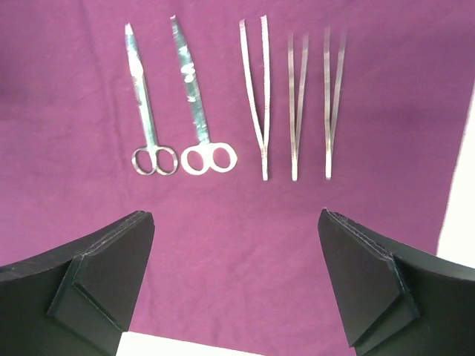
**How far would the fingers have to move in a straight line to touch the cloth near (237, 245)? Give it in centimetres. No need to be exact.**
16

